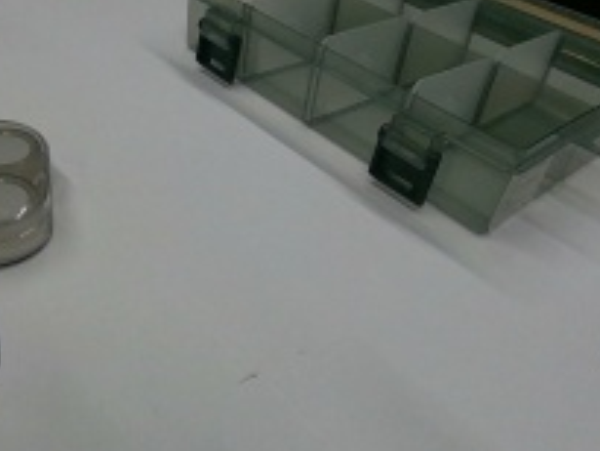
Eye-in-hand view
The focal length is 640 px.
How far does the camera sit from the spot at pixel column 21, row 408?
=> 16.3 cm
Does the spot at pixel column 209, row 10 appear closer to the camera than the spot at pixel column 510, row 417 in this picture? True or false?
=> false
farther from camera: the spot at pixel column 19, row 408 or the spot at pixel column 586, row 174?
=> the spot at pixel column 586, row 174
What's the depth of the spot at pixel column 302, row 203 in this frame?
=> 25.3 cm
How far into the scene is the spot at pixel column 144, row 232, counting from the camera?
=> 22.4 cm
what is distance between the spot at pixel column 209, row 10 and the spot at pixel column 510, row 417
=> 22.4 cm
